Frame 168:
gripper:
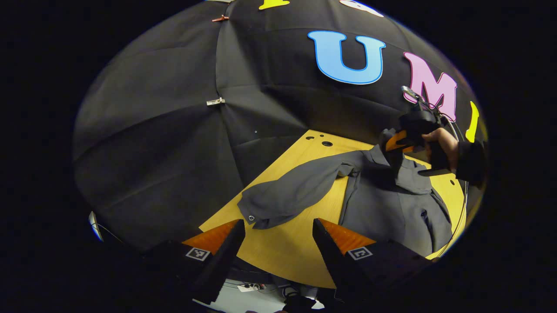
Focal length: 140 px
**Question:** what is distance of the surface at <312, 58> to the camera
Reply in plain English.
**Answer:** In this image, the depth of the surface at <312, 58> is roughly 44.2 cm.

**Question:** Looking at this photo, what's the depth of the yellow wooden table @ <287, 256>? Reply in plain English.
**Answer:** The estimated depth of the yellow wooden table @ <287, 256> from the camera is 22.0 cm.

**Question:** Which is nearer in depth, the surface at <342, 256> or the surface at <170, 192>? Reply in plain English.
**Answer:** Of the two, the surface at <342, 256> and the surface at <170, 192>, the one nearest the camera is the surface at <342, 256>.

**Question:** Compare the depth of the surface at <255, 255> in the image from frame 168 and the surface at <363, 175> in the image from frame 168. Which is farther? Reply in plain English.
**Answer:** Comparing the surface at <255, 255> in the image from frame 168 with the surface at <363, 175> in the image from frame 168, the object at greater depth is the surface at <363, 175> in the image from frame 168.

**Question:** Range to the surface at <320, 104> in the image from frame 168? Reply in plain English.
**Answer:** Along the camera's viewing axis, the surface at <320, 104> in the image from frame 168 is 61.3 cm out.

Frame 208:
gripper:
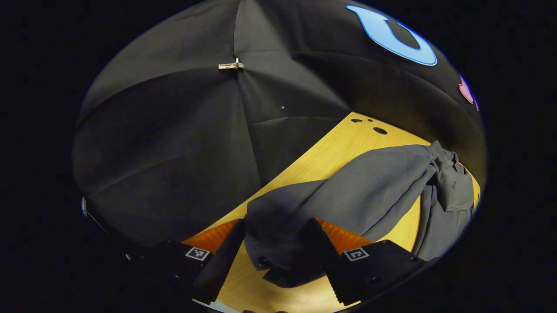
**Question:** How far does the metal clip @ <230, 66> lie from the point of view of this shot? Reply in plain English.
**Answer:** Seen from the camera, the metal clip @ <230, 66> lies at a depth of 37.4 cm.

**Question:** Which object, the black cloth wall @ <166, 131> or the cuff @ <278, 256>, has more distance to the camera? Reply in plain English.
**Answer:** Checking the black cloth wall @ <166, 131> against the cuff @ <278, 256>, the farther from the camera turns out to be the black cloth wall.

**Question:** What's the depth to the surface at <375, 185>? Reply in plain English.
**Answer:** The surface at <375, 185> sits 17.8 cm from the camera.

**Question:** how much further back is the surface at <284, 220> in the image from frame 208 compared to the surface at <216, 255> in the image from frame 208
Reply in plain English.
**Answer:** How much farther the surface at <284, 220> in the image from frame 208 is than the surface at <216, 255> in the image from frame 208 from the camera: 8.4 cm.

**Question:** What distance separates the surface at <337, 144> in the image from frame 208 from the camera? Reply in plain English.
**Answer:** The camera is separated from the surface at <337, 144> in the image from frame 208 by 33.1 cm.

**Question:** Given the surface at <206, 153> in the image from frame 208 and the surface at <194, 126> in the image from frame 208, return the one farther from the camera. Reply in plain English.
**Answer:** Between the surface at <206, 153> in the image from frame 208 and the surface at <194, 126> in the image from frame 208, the greater distance from the camera belongs to the surface at <206, 153> in the image from frame 208.

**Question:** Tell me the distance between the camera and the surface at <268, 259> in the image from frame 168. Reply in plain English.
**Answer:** From the lens, the surface at <268, 259> in the image from frame 168 is about 21.6 cm away.

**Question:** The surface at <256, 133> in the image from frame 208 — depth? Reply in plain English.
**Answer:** The camera sees the surface at <256, 133> in the image from frame 208 at a depth of 53.5 cm.

